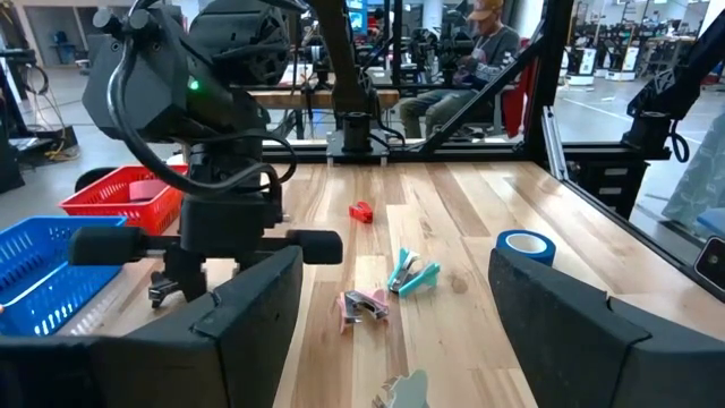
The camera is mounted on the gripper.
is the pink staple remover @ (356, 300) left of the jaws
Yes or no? yes
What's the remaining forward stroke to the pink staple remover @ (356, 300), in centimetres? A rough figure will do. around 20 centimetres
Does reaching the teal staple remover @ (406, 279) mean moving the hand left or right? right
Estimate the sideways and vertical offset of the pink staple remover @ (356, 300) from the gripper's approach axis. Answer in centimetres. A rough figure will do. 2 centimetres to the left, 14 centimetres down
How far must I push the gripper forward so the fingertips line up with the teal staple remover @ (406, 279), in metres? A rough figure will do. around 0.24 metres
